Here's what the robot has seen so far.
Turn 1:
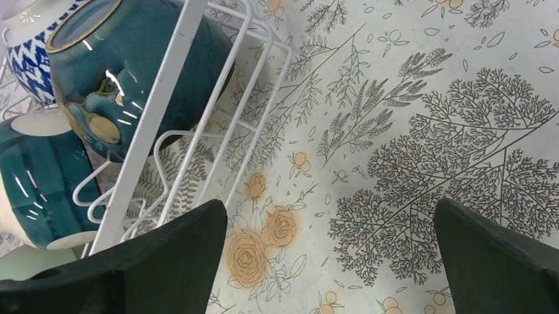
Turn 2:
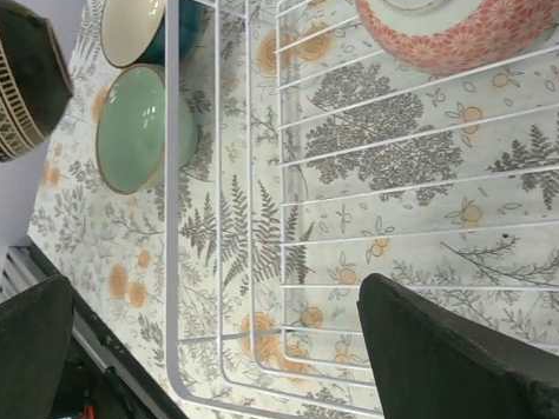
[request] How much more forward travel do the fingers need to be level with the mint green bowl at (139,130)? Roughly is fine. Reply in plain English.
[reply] 311 mm from the fingertips.
